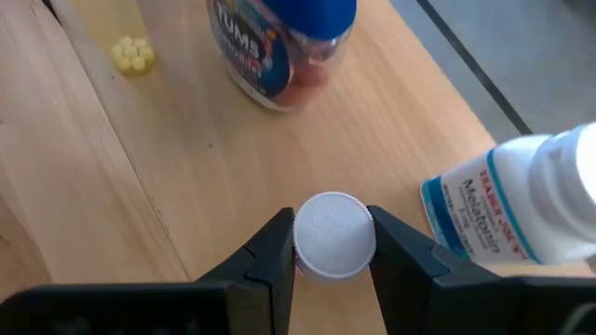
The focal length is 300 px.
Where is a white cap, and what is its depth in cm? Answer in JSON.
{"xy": [333, 234], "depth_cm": 9.0}
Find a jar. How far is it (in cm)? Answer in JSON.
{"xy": [280, 46], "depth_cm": 11.6}
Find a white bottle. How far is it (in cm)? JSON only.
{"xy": [521, 205], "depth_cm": 11.0}
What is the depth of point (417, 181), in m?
0.170
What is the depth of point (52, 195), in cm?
26.3
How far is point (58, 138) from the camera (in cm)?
27.9
